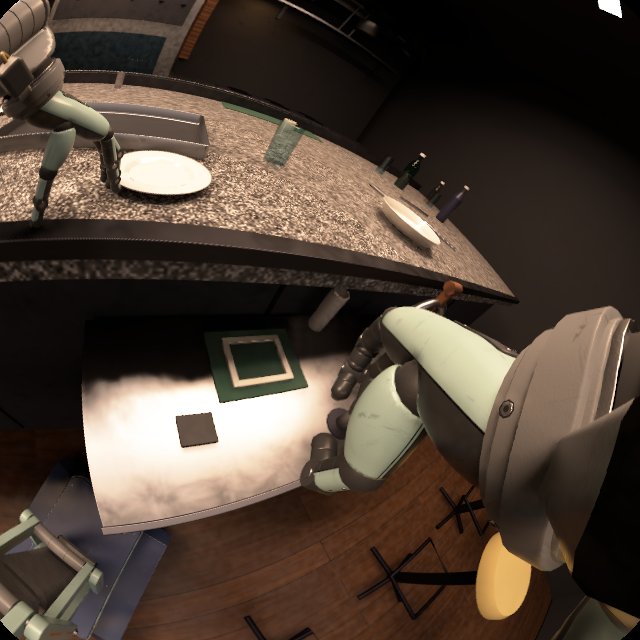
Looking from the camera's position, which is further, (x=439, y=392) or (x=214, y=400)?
(x=214, y=400)

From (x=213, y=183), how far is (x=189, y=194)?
0.07m

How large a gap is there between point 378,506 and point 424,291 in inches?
50.41

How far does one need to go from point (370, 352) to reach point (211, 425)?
30.5 centimetres

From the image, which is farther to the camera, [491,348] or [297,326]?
[297,326]

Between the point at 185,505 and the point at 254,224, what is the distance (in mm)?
421

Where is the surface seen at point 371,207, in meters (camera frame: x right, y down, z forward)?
(0.161, -0.352, 0.768)

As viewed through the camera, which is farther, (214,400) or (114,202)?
(214,400)

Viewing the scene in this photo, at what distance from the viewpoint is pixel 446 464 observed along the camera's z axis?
1.69 metres

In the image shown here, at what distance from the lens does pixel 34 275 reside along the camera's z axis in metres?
0.19

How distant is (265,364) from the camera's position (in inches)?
19.16

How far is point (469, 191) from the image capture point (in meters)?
2.36

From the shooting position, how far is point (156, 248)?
0.810 ft

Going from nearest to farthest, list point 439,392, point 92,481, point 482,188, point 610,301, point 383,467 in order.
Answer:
point 439,392 → point 383,467 → point 92,481 → point 610,301 → point 482,188

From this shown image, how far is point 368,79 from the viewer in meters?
2.51

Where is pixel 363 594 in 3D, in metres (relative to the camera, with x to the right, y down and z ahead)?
(0.219, 1.385, 0.806)

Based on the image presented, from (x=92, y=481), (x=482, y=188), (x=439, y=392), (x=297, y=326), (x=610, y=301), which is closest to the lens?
(x=439, y=392)

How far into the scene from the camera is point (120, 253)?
0.742ft

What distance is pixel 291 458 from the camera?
40.1 cm

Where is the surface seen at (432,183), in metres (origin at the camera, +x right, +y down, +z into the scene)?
(1.359, -1.649, 2.709)

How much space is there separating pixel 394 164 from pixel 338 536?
396.1 centimetres

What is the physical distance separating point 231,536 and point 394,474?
1.05 metres

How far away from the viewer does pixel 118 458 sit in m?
0.26
